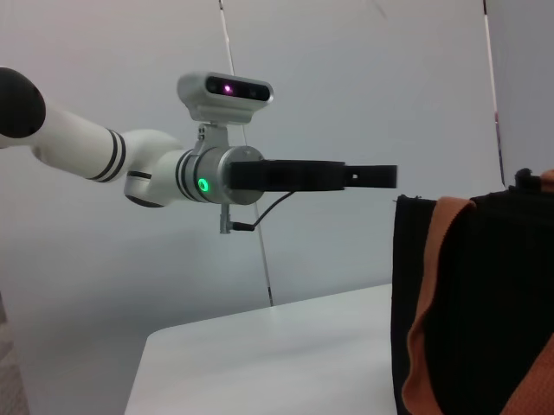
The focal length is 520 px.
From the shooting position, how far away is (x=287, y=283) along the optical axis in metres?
0.832

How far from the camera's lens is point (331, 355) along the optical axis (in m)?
0.599

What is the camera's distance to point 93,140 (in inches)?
20.21

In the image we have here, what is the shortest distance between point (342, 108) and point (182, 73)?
25.0 centimetres

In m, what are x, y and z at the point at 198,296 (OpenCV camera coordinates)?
(-0.131, 0.138, 0.820)

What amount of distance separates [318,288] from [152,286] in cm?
25.9

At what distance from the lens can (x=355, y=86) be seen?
821 mm

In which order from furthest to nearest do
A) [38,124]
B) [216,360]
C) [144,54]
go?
[144,54] → [216,360] → [38,124]

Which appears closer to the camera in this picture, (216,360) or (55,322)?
(216,360)

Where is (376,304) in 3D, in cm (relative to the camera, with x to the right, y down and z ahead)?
(13.3, 13.8, 75.1)

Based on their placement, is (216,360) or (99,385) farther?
(99,385)

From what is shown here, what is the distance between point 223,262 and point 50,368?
0.307m

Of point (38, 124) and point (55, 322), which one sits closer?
point (38, 124)

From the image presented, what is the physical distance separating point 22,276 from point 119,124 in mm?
270

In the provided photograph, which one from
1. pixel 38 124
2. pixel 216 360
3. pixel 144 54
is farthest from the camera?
pixel 144 54

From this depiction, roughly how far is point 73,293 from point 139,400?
0.303 m

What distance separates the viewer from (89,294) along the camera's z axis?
80.3 cm

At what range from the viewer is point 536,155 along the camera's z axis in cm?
80.7

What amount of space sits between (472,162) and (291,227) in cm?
31.6

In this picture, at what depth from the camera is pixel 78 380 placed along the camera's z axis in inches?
32.03

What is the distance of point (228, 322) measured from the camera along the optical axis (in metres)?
0.763

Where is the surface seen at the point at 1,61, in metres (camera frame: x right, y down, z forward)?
(-0.399, -0.209, 0.750)

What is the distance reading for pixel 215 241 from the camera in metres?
0.815
